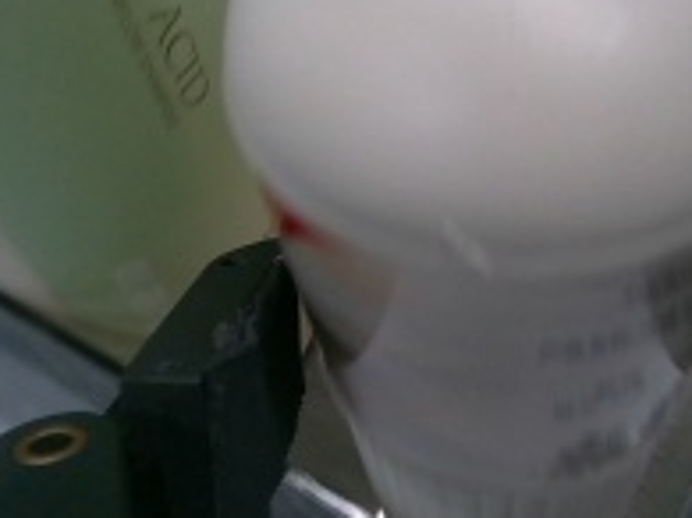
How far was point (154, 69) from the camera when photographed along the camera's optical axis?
0.473 ft

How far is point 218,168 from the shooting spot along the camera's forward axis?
168mm

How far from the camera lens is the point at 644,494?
8.12 inches

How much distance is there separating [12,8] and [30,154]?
0.028m

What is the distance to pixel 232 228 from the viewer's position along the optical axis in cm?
18.0

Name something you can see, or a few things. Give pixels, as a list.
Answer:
- white pump bottle [526, 179]

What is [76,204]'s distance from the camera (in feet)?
0.504

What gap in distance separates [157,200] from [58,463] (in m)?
0.099

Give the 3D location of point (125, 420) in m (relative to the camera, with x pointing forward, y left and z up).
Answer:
(0.073, 0.020, -0.015)

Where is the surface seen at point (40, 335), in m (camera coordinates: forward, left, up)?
(0.182, 0.067, -0.017)

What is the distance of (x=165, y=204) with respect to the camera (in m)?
0.163

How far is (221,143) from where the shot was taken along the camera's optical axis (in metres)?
0.165

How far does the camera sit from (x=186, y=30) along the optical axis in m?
0.147
